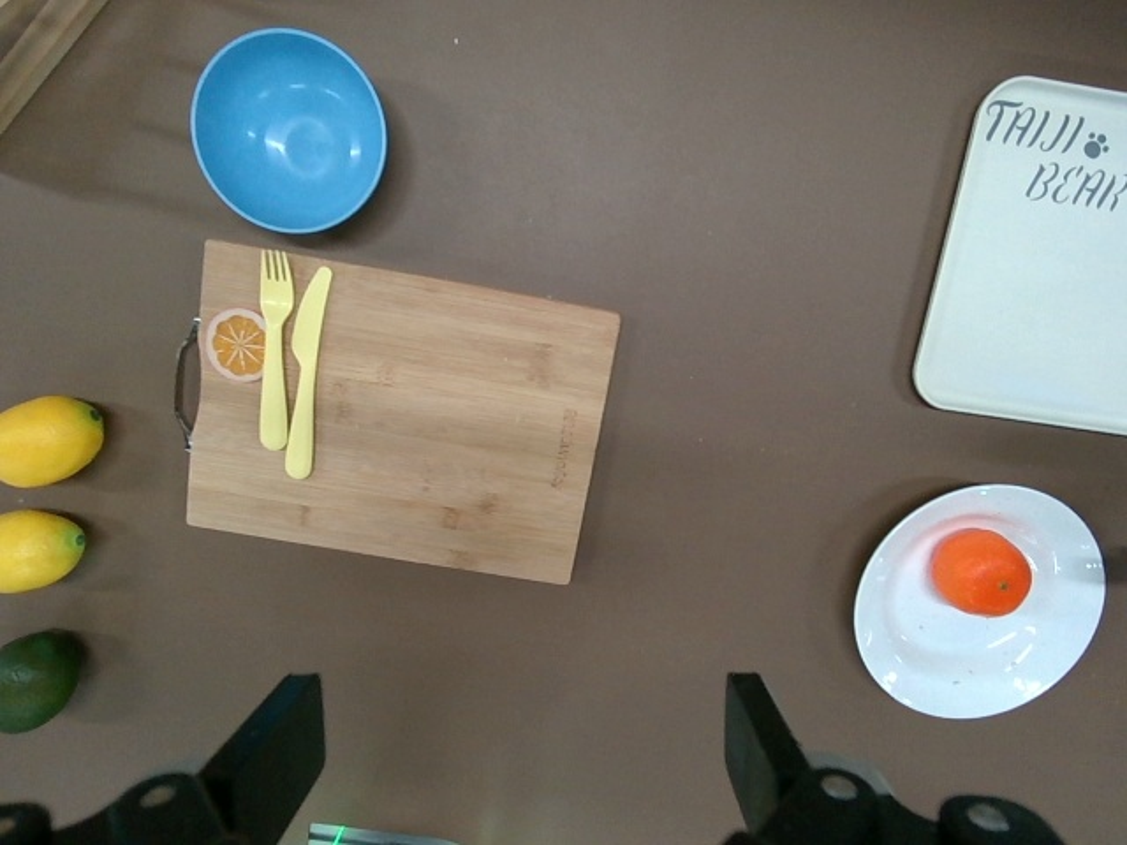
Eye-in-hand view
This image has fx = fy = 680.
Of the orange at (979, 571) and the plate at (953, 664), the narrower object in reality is the orange.
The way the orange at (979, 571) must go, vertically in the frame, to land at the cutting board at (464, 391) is up.
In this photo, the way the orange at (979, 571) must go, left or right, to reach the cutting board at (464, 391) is left.
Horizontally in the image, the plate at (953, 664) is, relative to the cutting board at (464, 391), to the right.
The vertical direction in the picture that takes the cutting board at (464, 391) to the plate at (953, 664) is down.
